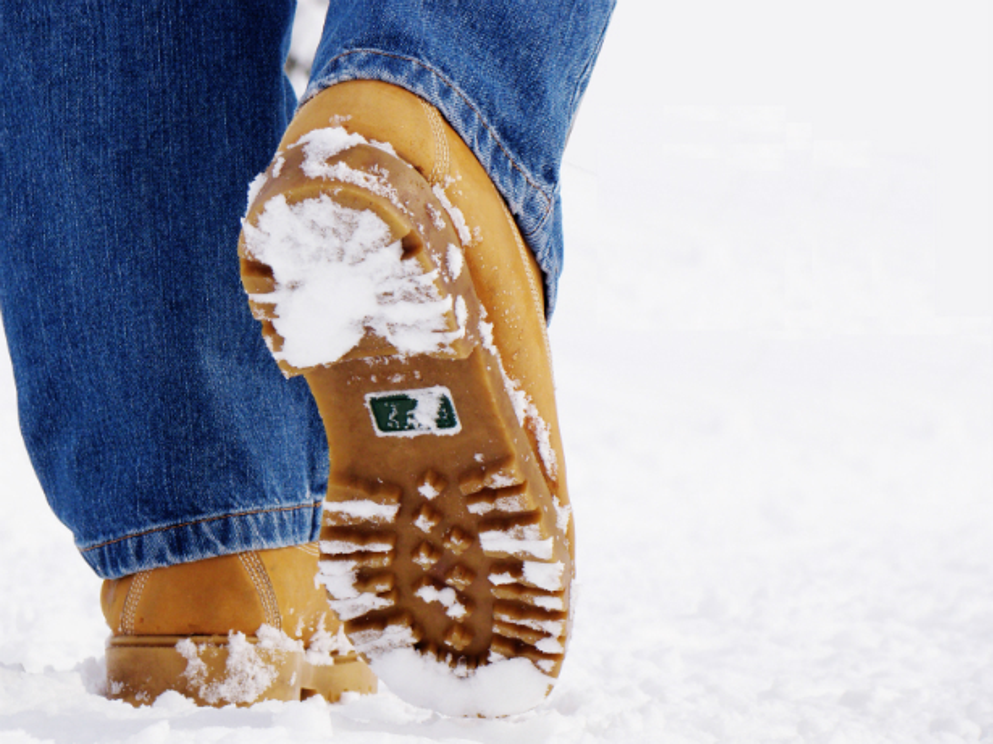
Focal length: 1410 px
Not the pixel distance, the real one: how far is the jean cuff at 475,136 from the rubber outsole at 433,475? Round it. 6 inches.
Not the pixel distance, the real one: how far is the point at 39,199 from the tan leather boot at 418,396? Round it. 9 inches.
Not the pixel distance, the real one: how far is the point at 183,610 from the point at 427,454? Round it. 6 inches.
How far is the point at 427,454 from where the picture was taken? Round it. 23 inches.
